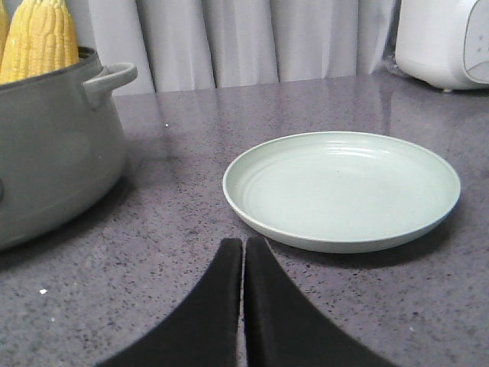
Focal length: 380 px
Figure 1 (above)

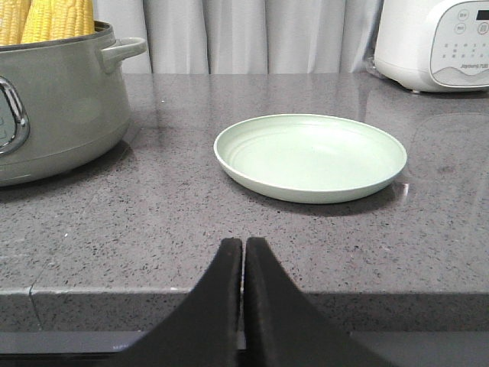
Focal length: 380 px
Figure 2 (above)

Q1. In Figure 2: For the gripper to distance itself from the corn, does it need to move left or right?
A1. right

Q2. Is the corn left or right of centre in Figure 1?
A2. left

